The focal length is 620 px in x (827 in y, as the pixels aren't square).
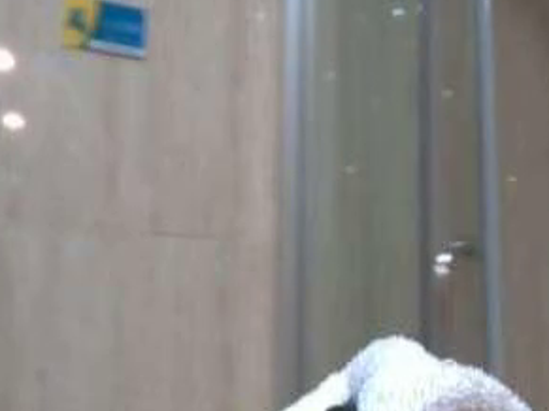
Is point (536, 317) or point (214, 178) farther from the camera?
point (536, 317)

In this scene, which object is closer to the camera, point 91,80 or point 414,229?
point 414,229

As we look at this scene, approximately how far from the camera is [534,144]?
1262 millimetres

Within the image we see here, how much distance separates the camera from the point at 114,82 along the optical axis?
38.02 inches

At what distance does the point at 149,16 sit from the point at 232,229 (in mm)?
283

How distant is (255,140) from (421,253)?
1.386 ft

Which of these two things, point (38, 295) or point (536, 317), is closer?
point (38, 295)

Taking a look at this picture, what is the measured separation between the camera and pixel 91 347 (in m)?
0.914

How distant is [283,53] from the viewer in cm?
105.8

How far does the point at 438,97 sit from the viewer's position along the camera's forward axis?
68.8 cm

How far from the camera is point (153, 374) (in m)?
0.940

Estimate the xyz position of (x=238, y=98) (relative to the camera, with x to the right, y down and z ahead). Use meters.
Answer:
(-0.059, -0.132, 1.032)

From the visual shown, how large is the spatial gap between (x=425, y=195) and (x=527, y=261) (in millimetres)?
648

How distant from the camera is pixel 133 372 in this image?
93.0 cm

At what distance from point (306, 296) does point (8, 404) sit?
44.4 cm

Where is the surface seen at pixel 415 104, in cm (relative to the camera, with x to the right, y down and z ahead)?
(16.7, -9.0, 71.7)

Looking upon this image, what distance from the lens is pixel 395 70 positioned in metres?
0.791
